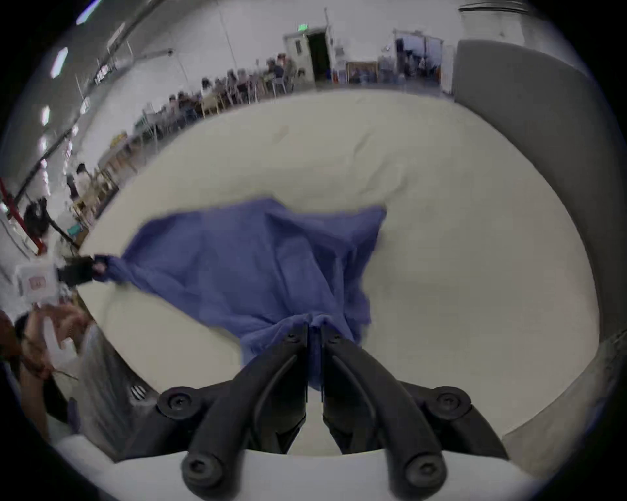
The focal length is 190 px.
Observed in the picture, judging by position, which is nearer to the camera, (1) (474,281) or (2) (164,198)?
(1) (474,281)

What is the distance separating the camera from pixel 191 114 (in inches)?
150.76

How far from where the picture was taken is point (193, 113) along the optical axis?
3.830m

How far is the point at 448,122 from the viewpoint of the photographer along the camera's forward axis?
443mm

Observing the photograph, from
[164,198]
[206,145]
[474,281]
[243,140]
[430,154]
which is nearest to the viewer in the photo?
[474,281]

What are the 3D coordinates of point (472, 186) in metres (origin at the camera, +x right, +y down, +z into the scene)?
(0.296, -0.120, 0.249)

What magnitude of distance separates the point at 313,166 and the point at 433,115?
2.006ft

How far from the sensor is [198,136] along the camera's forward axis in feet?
2.450

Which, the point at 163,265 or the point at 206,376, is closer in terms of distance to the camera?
the point at 206,376

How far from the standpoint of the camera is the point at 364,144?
1.187ft

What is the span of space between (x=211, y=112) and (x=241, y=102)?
0.961 meters

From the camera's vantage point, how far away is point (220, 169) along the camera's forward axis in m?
0.400

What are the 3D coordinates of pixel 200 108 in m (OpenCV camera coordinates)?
(-3.334, -4.231, 3.732)

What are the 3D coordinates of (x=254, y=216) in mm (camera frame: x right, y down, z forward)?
(-86, -50, 259)

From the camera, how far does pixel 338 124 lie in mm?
460

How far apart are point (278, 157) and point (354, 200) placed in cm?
22.4

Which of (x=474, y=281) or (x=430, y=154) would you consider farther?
(x=430, y=154)

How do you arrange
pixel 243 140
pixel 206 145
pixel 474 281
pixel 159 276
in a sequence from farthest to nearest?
pixel 206 145
pixel 243 140
pixel 159 276
pixel 474 281

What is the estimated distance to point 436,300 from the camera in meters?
0.162

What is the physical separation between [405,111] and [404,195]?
1.789 ft

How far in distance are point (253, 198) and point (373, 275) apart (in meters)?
0.224

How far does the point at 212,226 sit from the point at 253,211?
0.072 meters

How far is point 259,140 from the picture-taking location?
469 mm
